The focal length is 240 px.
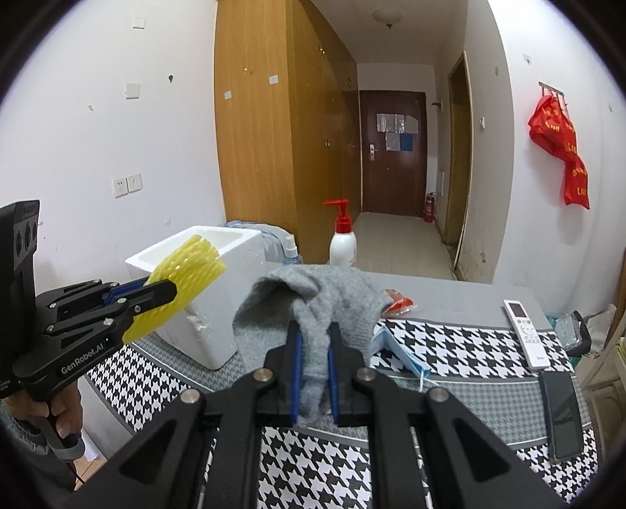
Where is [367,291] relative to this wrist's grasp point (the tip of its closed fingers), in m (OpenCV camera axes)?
(0.029, -0.022, 0.003)

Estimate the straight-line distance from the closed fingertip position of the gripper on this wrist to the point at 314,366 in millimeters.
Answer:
28

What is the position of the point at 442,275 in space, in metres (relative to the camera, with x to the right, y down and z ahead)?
(1.186, 0.083, 1.978)

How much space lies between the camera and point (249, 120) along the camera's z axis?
4.292ft

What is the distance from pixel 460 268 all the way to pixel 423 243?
859 millimetres

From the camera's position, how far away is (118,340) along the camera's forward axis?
10.2 centimetres

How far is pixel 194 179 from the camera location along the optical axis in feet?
4.409

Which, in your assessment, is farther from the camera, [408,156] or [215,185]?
[408,156]

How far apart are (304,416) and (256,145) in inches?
62.19

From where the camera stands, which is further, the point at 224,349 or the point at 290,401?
the point at 224,349

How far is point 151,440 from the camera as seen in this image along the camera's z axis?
0.138 feet

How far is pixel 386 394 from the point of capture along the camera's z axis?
6.5 cm

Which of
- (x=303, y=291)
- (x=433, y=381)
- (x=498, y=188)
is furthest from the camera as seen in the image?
(x=498, y=188)

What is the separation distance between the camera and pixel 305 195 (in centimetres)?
162.7

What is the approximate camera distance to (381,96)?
2.912 metres

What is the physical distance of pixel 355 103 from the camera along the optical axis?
113.76 inches

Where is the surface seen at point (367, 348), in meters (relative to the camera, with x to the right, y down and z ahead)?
(0.029, 0.045, 0.124)

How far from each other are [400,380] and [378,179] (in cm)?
372.5

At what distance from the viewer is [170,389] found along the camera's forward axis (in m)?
0.277

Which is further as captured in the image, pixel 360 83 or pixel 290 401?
pixel 360 83

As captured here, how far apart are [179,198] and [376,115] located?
3189 millimetres

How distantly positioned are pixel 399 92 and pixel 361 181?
1.643 metres

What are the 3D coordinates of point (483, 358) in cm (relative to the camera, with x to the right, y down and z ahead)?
(27.1, 14.7, 29.1)

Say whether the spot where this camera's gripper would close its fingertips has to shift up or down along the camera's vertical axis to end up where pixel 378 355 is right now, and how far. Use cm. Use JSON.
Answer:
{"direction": "down", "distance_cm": 9.7}

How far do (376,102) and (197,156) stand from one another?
9.848ft

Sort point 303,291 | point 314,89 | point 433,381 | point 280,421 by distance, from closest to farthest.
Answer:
point 280,421, point 303,291, point 433,381, point 314,89

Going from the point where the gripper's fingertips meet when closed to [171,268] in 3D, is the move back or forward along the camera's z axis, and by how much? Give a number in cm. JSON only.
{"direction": "forward", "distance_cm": 3.5}
